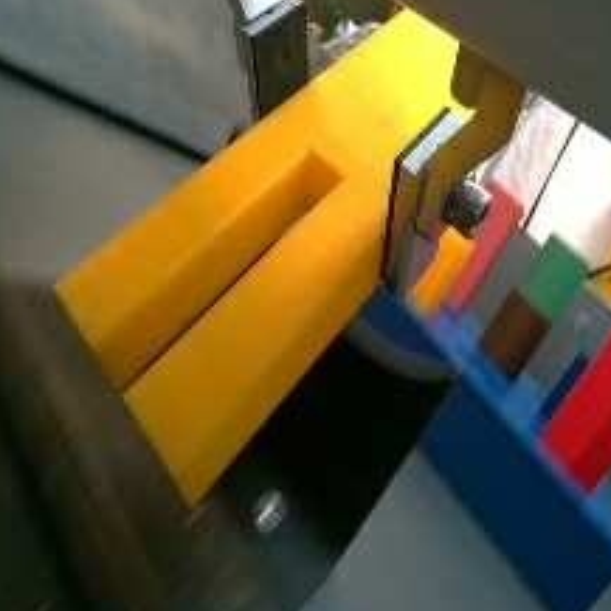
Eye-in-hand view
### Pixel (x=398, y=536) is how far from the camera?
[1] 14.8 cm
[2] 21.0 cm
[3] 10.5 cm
2

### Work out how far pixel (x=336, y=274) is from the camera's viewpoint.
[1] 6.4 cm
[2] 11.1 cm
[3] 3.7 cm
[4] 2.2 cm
2

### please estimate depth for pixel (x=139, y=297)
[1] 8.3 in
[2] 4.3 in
2

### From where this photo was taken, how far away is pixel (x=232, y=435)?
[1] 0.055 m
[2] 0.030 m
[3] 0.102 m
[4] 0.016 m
3

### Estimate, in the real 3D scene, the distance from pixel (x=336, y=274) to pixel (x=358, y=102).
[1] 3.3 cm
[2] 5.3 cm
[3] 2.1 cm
2

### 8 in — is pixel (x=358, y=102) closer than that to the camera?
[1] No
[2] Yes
2

